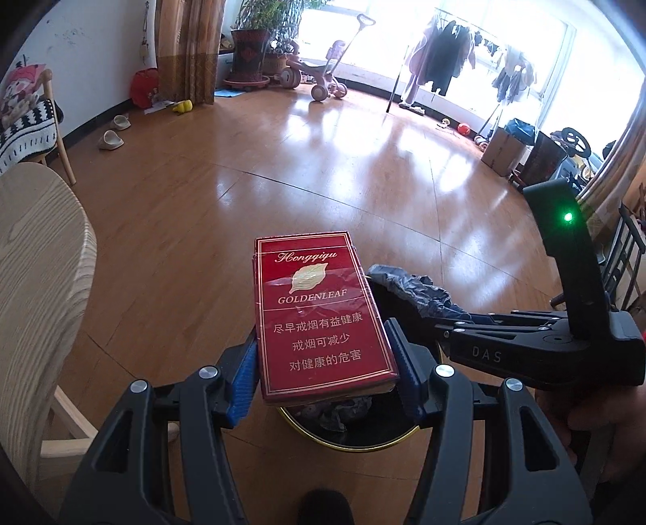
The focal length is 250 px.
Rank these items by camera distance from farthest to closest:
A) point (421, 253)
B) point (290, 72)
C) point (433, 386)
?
point (290, 72)
point (421, 253)
point (433, 386)

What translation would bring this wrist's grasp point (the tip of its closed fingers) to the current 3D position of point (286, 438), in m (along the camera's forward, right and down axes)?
(0.274, -0.076, 0.323)

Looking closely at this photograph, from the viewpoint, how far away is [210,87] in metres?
1.297

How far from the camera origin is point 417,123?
1991 mm

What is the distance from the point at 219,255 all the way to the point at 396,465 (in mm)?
696

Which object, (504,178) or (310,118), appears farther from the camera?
(504,178)

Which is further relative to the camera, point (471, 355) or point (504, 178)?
point (504, 178)

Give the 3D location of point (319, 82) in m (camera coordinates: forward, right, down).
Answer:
(1.728, -0.041, -1.540)

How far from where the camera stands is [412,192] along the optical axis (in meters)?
1.080

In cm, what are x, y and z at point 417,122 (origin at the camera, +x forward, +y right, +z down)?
(201.0, 90.7, -134.1)

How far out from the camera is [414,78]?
165.8 centimetres

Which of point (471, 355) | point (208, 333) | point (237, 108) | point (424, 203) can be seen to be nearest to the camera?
point (471, 355)

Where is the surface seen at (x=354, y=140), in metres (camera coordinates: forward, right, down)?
(1.324, 0.178, -0.709)

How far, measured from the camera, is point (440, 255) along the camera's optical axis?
0.838m

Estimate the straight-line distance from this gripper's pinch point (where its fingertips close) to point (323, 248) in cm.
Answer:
4.2

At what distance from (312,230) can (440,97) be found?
2636mm

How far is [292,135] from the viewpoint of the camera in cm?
121.8

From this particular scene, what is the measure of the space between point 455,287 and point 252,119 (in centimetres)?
140.3

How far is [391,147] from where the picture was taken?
1394 mm

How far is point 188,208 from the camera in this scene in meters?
0.735

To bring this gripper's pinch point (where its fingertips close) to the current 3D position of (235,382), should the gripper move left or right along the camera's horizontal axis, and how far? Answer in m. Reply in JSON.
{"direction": "left", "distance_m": 0.029}

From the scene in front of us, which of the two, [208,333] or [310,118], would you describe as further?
[310,118]

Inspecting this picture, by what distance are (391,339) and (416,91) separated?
98.14 inches

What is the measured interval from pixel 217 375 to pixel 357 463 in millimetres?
512

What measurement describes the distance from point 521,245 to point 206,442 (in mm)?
1546

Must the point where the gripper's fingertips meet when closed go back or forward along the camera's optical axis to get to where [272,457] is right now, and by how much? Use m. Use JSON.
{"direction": "forward", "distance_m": 0.241}

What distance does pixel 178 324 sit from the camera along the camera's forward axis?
50.1 centimetres
